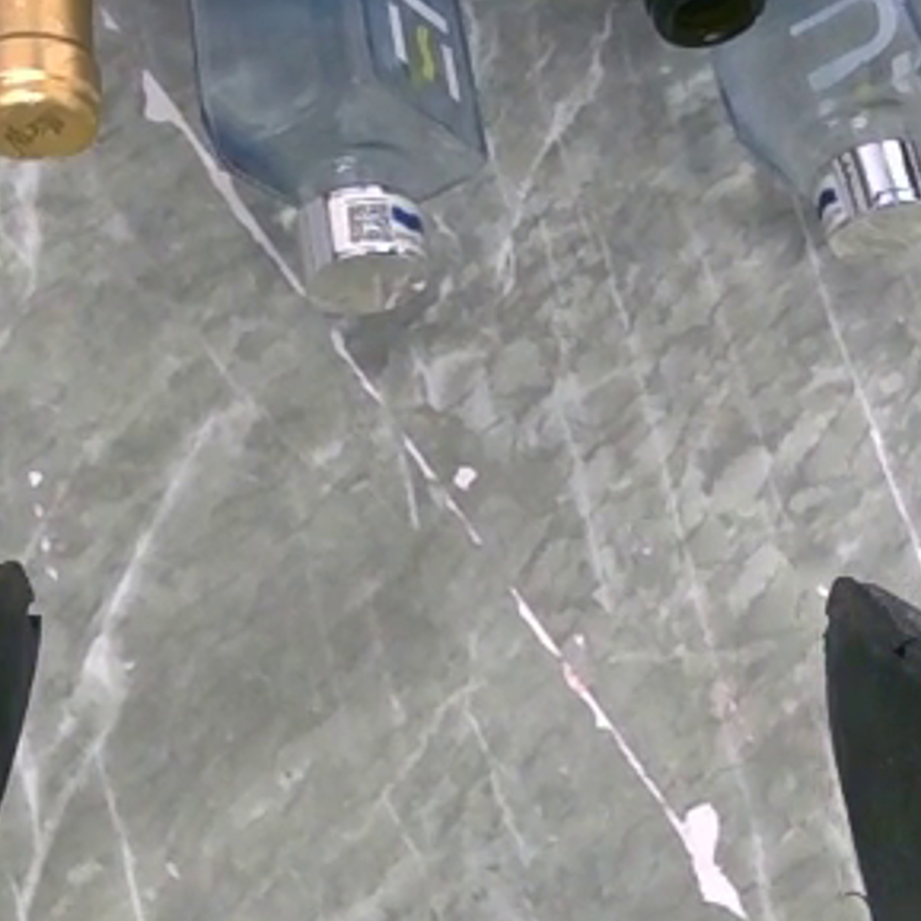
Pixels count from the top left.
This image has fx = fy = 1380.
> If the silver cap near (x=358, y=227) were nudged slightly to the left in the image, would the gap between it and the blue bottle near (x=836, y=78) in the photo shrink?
No.
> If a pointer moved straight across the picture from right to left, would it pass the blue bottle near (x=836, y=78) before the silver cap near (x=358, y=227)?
Yes.
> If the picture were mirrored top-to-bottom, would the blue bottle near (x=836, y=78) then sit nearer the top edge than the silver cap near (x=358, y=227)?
No.
